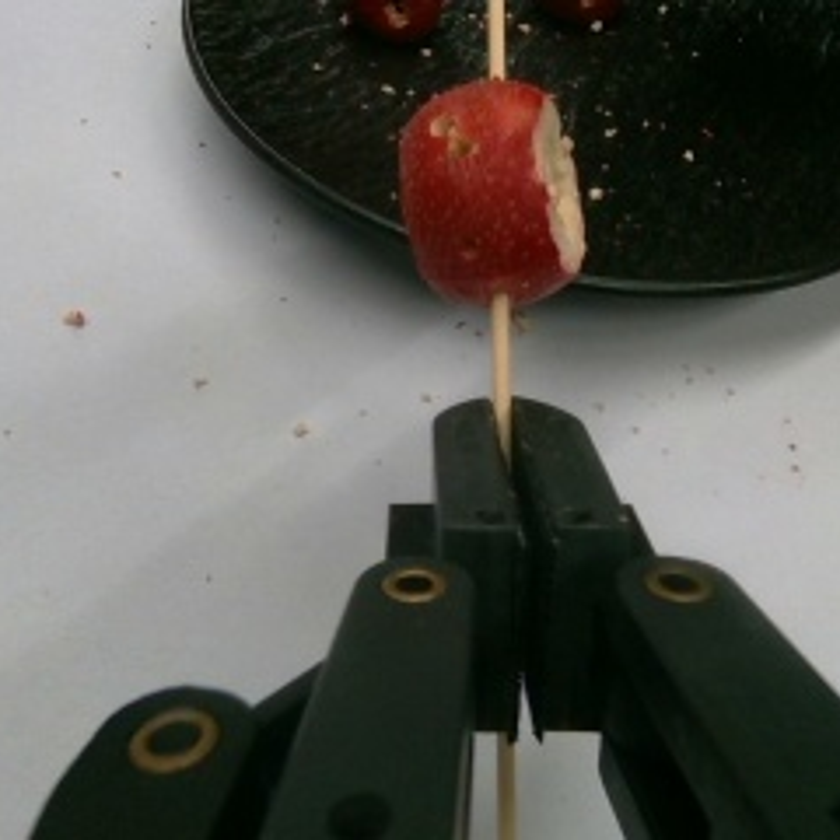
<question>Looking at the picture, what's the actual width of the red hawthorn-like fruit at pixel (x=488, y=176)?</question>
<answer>Best guess: 2.1 cm.</answer>
